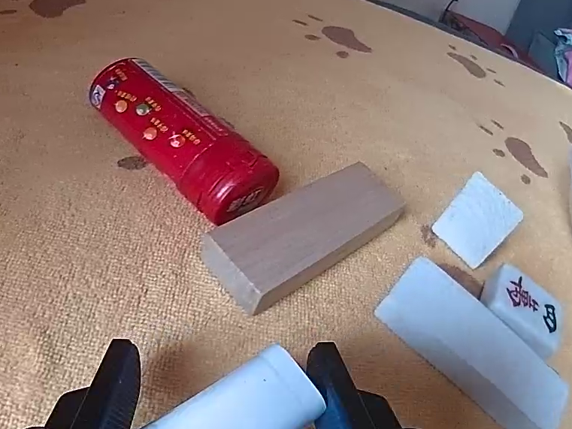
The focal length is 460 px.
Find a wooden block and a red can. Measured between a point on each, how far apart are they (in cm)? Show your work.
Wooden block: pixel (267, 252), depth: about 15.5 cm
Red can: pixel (213, 164), depth: about 16.2 cm
Gap in the image plane: about 3.6 cm
Depth gap = 16.2 - 15.5 = 0.7 cm
Distance = sqrt(gap in the image plane^2 + depth gap^2) = sqrt(3.6^2 + 0.7^2) = 3.7 cm
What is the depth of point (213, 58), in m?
0.26
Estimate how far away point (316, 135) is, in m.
0.23
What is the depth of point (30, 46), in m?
0.24
